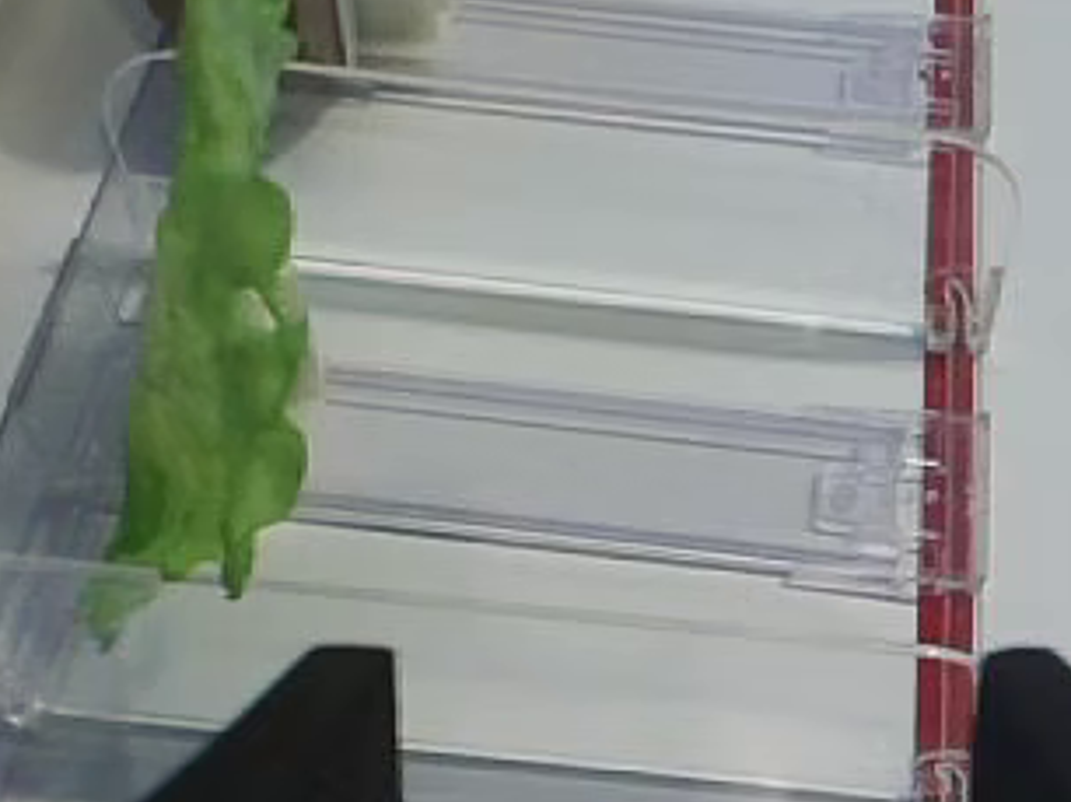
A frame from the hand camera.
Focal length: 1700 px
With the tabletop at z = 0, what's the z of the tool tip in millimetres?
167
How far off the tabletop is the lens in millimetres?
281
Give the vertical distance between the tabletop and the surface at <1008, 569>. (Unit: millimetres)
0
